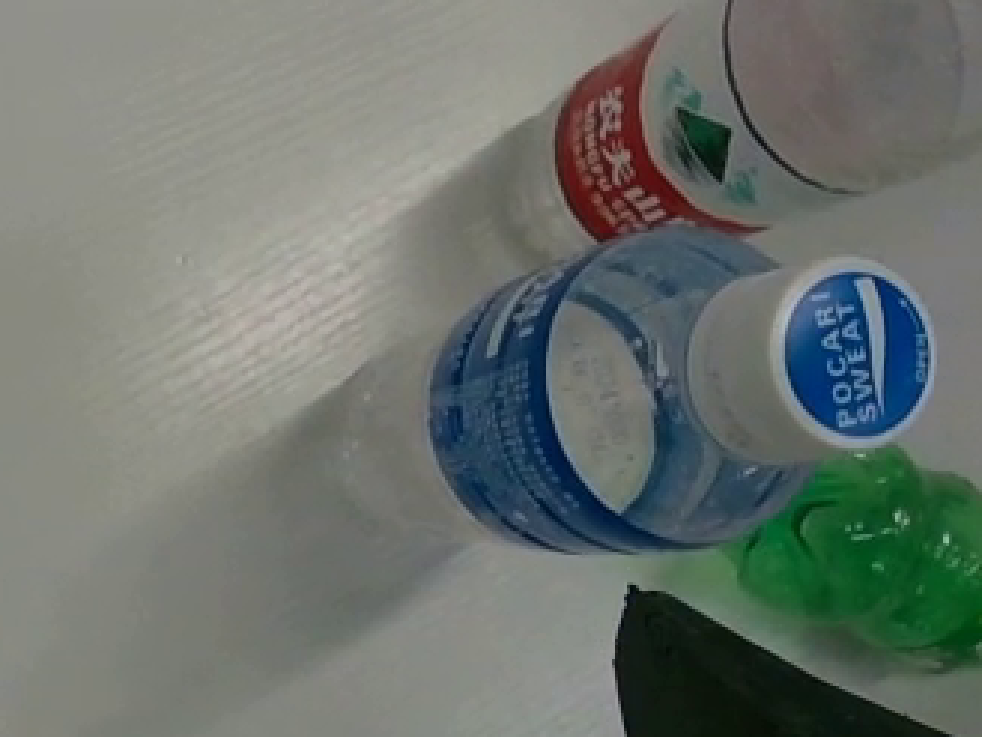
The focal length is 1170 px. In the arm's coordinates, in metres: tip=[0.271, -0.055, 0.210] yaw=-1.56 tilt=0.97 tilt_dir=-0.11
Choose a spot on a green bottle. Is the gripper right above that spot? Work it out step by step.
Green bottle: at (911, 562)
Going straight down, the gripper lands at: (174, 598)
Error right in the image ~ 0.212 m
Error up in the image ~ 0.009 m
Image right, in the arm's axes = (cos(yaw), sin(yaw)) = (cos(-1.56), sin(-1.56)) = (0.011, -1.000)
Image up, in the arm's axes = (-sin(yaw), cos(yaw)) = (1.000, 0.011)
Move = error right * image right + error up * image up = 0.212 * (0.011, -1.000) + 0.009 * (1.000, 0.011) = (0.011, -0.212) m
Goal = tip + move = (0.271, -0.055) + (0.011, -0.212) = (0.282, -0.267) m
Distance to move = sqrt(0.011**2 + (-0.212)**2) = 0.212 m
Lined up (within 0.02 m)? 0.212 >= 0.02, so no
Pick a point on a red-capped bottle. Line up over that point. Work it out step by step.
Red-capped bottle: at (762, 85)
Going straight down, the gripper lands at: (174, 598)
Error right in the image ~ 0.120 m
Error up in the image ~ 0.113 m
Image right, in the arm's axes = (cos(yaw), sin(yaw)) = (cos(-1.56), sin(-1.56)) = (0.011, -1.000)
Image up, in the arm's axes = (-sin(yaw), cos(yaw)) = (1.000, 0.011)
Move = error right * image right + error up * image up = 0.120 * (0.011, -1.000) + 0.113 * (1.000, 0.011) = (0.114, -0.119) m
Goal = tip + move = (0.271, -0.055) + (0.114, -0.119) = (0.385, -0.174) m
Distance to move = sqrt(0.114**2 + (-0.119)**2) = 0.165 m
Lined up before the move (within 0.02 m)? 0.165 >= 0.02, so no
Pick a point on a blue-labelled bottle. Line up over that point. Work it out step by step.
Blue-labelled bottle: at (583, 398)
Going straight down, the gripper lands at: (174, 598)
Error right in the image ~ 0.062 m
Error up in the image ~ 0.037 m
Image right, in the arm's axes = (cos(yaw), sin(yaw)) = (cos(-1.56), sin(-1.56)) = (0.011, -1.000)
Image up, in the arm's axes = (-sin(yaw), cos(yaw)) = (1.000, 0.011)
Move = error right * image right + error up * image up = 0.062 * (0.011, -1.000) + 0.037 * (1.000, 0.011) = (0.038, -0.062) m
Goal = tip + move = (0.271, -0.055) + (0.038, -0.062) = (0.309, -0.117) m
Distance to move = sqrt(0.038**2 + (-0.062)**2) = 0.073 m
Lined up before the move (within 0.02 m)? 0.073 >= 0.02, so no
